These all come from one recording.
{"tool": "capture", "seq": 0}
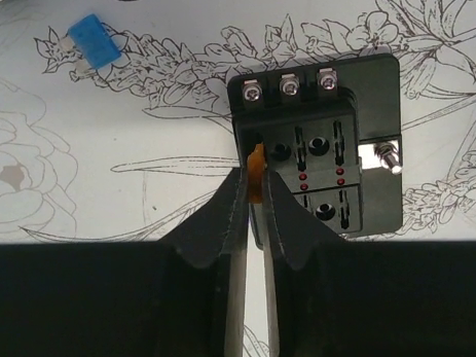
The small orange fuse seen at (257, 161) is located 0.9 centimetres from the end effector's fingertips.
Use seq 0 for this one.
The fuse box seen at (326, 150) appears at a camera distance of 15.8 centimetres.
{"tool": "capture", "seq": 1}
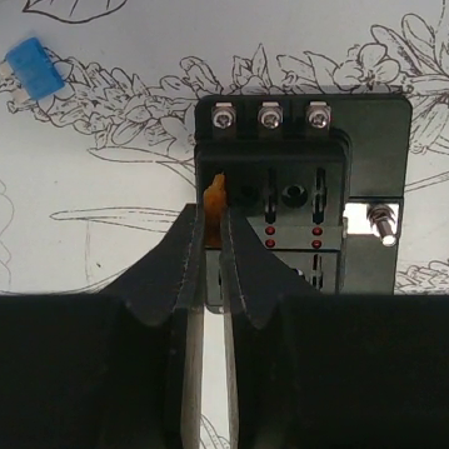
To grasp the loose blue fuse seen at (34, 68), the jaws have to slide left.
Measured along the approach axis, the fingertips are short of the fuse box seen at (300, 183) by 0.9 centimetres.
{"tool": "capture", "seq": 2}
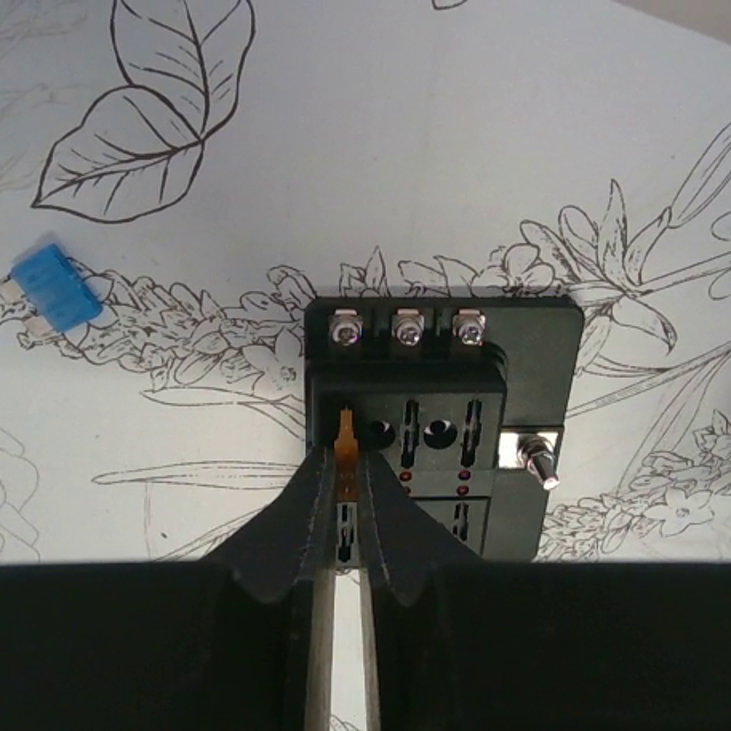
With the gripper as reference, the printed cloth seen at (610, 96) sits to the right.
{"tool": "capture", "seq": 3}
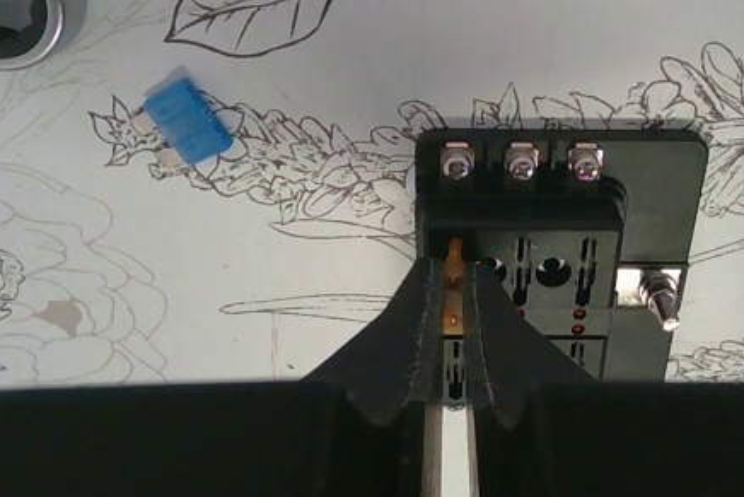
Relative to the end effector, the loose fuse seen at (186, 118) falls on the left.
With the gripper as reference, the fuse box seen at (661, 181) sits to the right.
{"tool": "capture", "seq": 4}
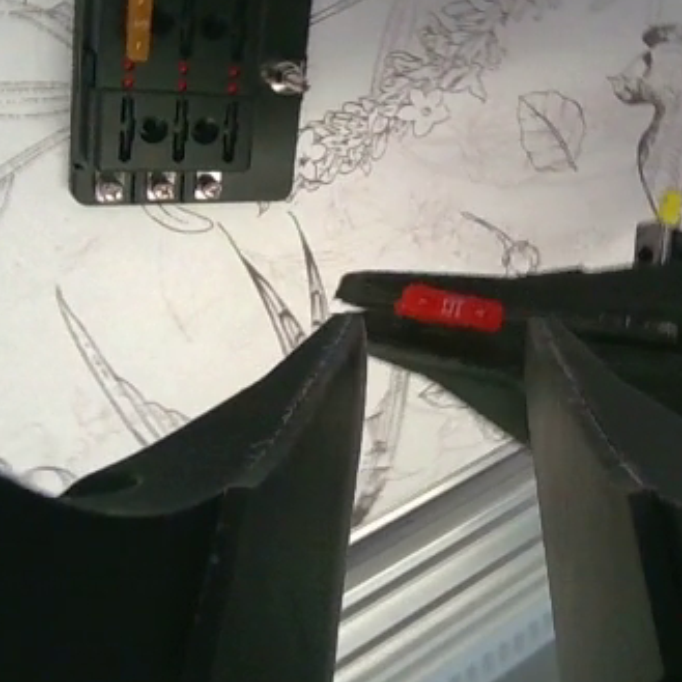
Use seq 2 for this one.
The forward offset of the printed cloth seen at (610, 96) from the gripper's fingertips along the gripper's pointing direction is 5.6 centimetres.
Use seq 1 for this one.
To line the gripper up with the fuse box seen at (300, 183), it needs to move 3.1 centimetres right.
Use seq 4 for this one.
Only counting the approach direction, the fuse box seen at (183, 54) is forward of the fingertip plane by 10.3 centimetres.
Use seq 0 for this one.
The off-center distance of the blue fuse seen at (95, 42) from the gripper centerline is 5.8 centimetres left.
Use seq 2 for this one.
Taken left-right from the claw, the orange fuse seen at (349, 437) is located 0.5 centimetres right.
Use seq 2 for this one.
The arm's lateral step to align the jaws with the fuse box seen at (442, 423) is 2.8 centimetres right.
